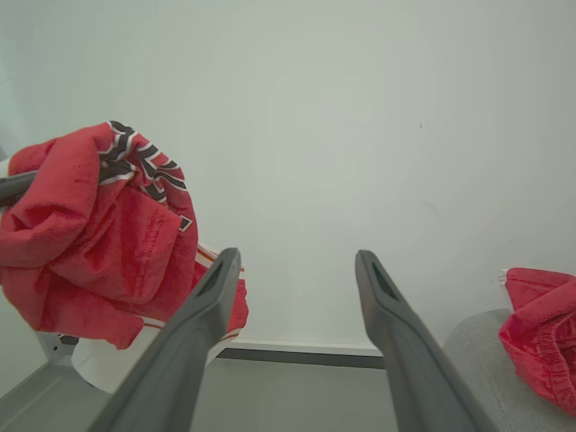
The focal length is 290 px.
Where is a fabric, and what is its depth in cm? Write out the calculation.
Pixel: (87, 252)
Edges: (15, 306), (166, 156)
Apparent size = sqrt((166 - 15)^2 + (306 - 156)^2) = 213 px
Physical size: about 12.6 cm
Distance from the camera = focal length * physical size / apparent size = 290 * 12.6 / 213 = 17.2 cm
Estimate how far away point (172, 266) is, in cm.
21.9
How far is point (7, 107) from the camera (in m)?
0.743
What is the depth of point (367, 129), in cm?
57.2
